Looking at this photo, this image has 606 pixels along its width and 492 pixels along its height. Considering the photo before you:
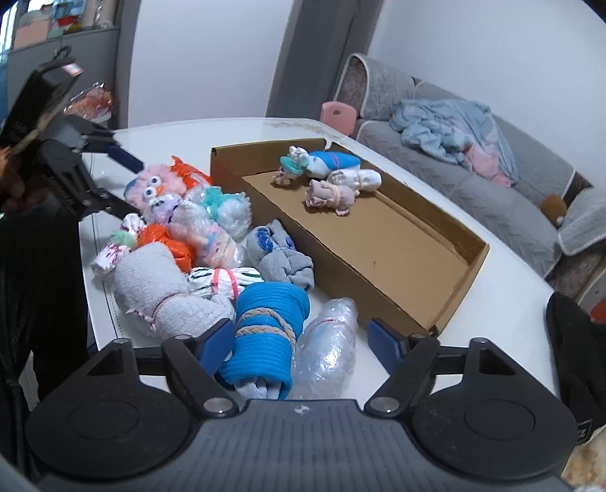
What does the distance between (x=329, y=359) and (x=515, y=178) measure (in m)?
1.673

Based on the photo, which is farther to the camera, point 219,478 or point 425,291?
point 425,291

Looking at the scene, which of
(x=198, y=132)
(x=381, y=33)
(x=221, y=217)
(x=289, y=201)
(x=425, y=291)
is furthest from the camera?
(x=381, y=33)

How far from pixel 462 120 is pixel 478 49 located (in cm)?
66.6

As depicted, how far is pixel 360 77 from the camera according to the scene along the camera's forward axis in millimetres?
1240

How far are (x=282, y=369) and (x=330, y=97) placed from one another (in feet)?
7.591

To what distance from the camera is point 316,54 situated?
6.045 ft

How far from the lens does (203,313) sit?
6.62 inches

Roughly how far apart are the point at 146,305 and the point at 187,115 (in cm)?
143.4

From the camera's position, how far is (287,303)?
18.4cm

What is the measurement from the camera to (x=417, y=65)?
1.531 metres

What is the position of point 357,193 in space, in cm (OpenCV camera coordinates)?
(7.9, -9.1, 38.7)

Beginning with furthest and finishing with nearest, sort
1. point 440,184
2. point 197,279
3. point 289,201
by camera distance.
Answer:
point 440,184, point 289,201, point 197,279

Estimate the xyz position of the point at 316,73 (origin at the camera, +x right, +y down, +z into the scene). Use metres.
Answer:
(0.119, -1.503, 1.942)

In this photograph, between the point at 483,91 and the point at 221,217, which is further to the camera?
the point at 483,91

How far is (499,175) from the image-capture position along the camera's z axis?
1.198 metres

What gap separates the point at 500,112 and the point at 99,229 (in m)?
1.962

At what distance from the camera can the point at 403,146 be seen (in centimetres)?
121.1

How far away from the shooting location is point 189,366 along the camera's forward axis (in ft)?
0.235

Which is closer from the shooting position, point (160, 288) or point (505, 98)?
point (160, 288)

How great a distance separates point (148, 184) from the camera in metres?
0.254

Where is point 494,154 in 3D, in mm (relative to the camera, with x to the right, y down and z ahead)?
(1066, -570, 1213)

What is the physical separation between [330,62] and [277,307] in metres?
2.308
